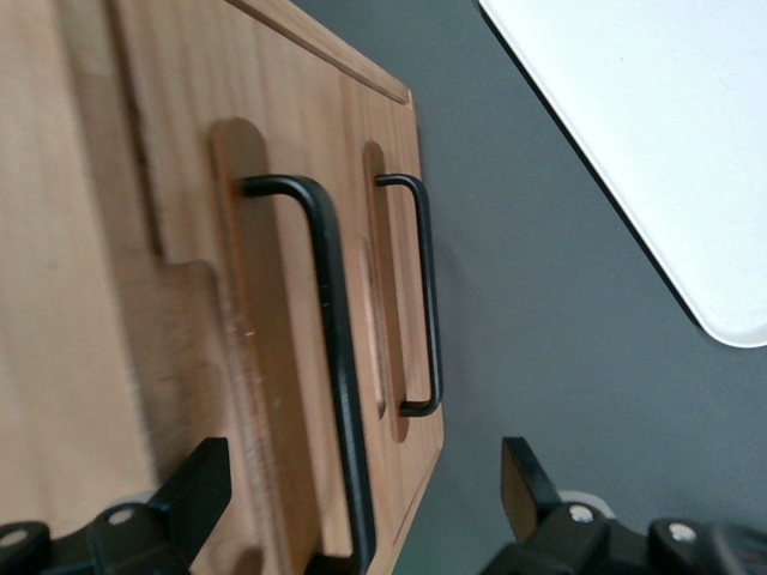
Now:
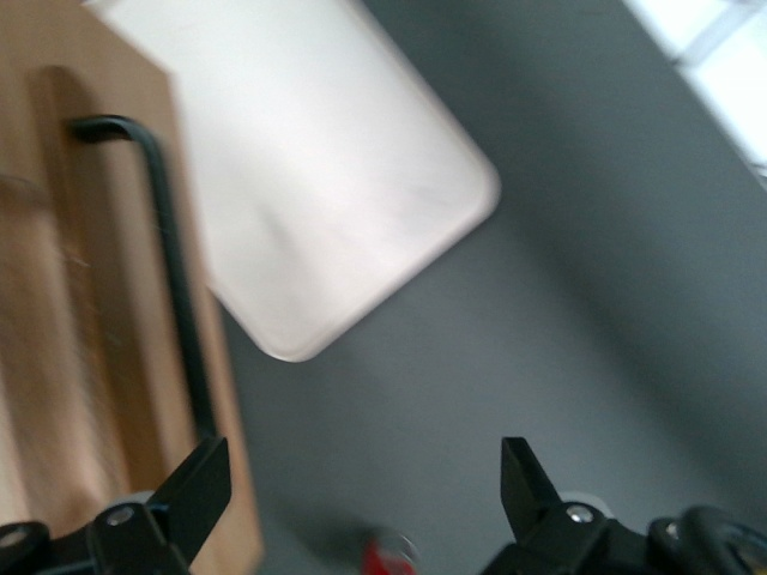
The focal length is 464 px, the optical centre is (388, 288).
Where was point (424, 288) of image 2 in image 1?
out of view
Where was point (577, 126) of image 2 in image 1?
out of view
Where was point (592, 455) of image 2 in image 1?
out of view
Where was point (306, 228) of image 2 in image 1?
out of view
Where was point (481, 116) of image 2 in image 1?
out of view
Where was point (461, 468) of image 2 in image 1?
out of view
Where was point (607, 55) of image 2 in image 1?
out of view
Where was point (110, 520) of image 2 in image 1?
on the gripper
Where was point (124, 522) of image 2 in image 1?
on the gripper
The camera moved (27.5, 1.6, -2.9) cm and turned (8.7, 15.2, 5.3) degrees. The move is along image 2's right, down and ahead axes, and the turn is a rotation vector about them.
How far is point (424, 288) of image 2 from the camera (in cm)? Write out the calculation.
In image 1: out of view, so can't triangulate
Estimated depth ~ 44.5 cm
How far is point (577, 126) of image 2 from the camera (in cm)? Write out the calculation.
In image 1: out of view, so can't triangulate
Estimated depth ~ 42.8 cm
